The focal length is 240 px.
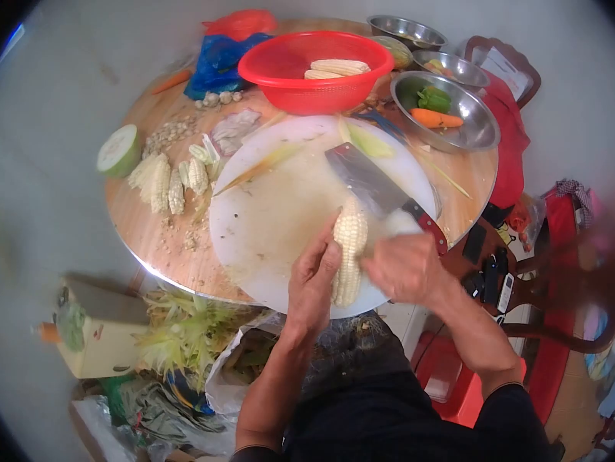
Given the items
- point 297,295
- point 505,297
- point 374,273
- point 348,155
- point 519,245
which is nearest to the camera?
point 374,273

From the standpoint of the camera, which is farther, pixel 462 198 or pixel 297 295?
pixel 462 198

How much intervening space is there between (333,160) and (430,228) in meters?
0.222

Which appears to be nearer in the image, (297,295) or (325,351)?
(297,295)

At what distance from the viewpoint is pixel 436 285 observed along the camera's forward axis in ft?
0.849

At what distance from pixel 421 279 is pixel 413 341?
3.084ft

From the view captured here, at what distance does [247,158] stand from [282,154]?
7.1 centimetres

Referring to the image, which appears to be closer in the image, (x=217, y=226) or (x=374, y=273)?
(x=374, y=273)

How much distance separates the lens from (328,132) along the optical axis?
18.53 inches

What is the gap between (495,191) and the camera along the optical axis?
0.804m

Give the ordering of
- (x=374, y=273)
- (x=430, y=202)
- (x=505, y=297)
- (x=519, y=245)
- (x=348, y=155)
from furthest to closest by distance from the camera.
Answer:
1. (x=519, y=245)
2. (x=505, y=297)
3. (x=348, y=155)
4. (x=430, y=202)
5. (x=374, y=273)

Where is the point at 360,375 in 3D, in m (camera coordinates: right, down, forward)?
(0.101, 0.280, 0.391)

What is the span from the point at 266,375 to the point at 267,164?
0.371 metres

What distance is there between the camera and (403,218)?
38.3cm

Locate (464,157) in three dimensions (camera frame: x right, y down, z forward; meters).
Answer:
(0.381, -0.181, 0.465)

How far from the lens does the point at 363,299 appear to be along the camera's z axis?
1.108 feet

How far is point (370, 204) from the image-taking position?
1.330ft

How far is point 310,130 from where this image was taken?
0.482m

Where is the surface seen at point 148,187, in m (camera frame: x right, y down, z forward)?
(-0.362, -0.101, 0.443)

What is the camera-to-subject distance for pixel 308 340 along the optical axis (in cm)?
28.2

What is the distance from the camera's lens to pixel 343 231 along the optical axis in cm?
27.4

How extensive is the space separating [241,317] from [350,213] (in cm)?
62.1

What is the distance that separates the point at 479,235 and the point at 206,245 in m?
0.886
